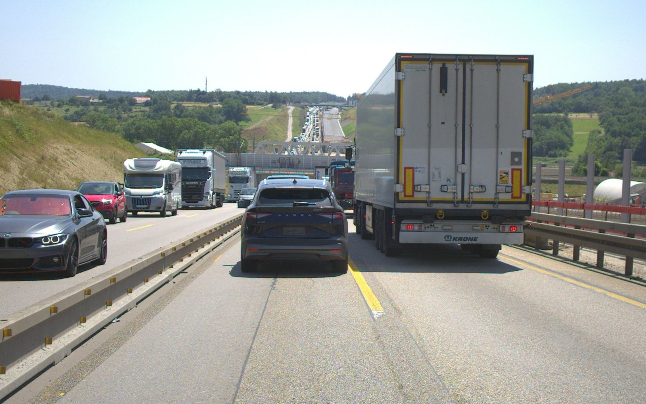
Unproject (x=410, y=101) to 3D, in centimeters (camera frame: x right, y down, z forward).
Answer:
(162, -172, 2082)

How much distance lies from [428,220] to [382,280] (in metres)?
3.37

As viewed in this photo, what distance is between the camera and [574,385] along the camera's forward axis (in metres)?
8.90

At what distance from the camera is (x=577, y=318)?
1340cm

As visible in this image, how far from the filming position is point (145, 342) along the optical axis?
11.0 metres

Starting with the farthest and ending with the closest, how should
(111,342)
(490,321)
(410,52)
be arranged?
(410,52) → (490,321) → (111,342)

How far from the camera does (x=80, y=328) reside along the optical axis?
10.5 metres

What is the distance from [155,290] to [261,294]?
157 cm

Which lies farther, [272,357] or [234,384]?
[272,357]

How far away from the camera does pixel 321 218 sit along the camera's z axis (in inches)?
728

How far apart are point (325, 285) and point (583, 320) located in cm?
506

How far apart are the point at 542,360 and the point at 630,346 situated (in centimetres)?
136

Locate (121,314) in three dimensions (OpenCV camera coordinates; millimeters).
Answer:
(-2128, 1236, 12342)

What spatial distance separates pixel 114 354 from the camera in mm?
10192

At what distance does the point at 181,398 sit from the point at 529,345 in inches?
160

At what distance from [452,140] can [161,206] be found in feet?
112

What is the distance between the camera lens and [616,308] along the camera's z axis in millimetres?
14621

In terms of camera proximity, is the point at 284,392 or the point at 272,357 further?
the point at 272,357

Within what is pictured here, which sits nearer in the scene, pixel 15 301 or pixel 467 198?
pixel 15 301

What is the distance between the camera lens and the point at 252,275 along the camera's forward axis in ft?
62.4

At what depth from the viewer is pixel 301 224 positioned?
723 inches

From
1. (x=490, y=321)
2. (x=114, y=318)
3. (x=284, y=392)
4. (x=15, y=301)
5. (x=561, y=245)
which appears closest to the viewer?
(x=284, y=392)

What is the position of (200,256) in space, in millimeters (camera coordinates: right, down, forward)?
(-2253, 1079, 21558)
